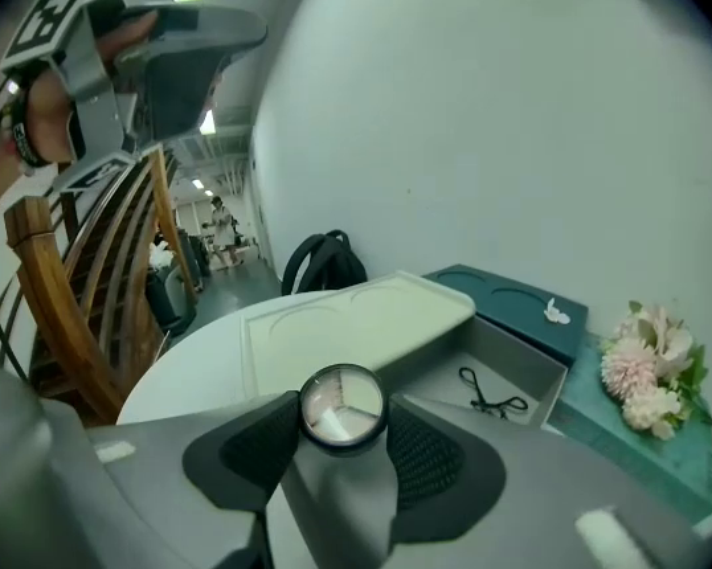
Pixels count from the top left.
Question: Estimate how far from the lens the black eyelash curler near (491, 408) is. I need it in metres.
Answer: 0.152 m

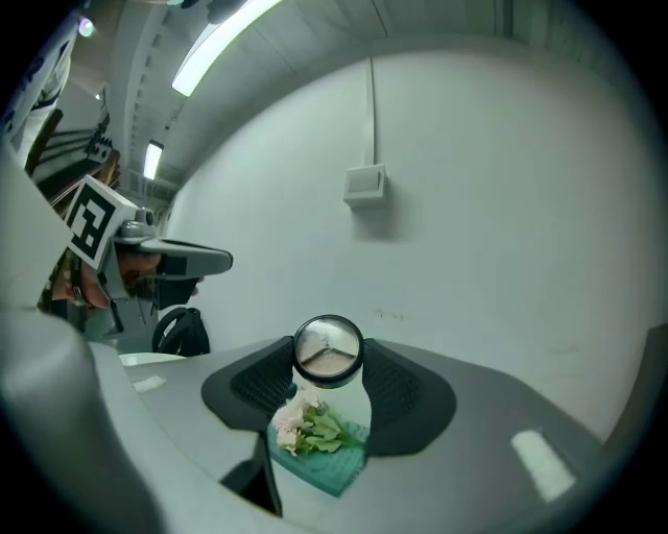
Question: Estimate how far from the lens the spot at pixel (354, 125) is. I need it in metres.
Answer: 0.390 m

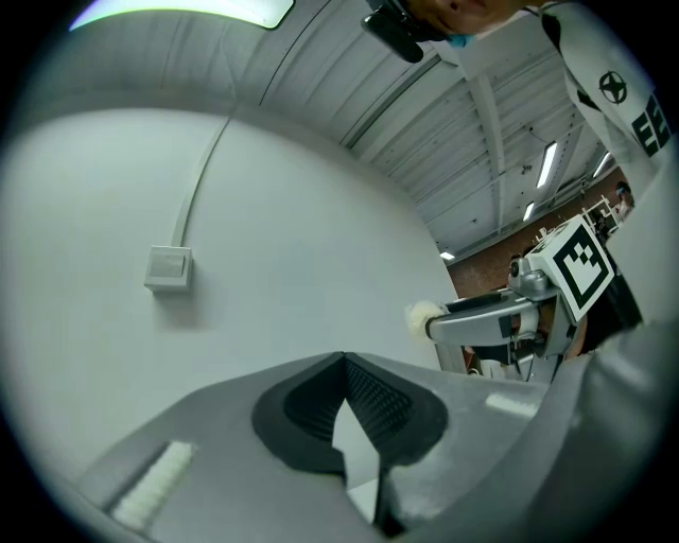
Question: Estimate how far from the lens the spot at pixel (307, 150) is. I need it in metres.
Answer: 0.761 m

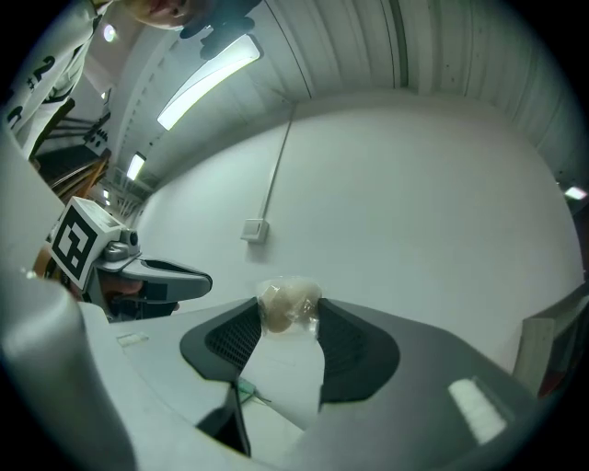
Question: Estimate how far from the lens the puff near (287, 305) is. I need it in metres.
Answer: 0.091 m

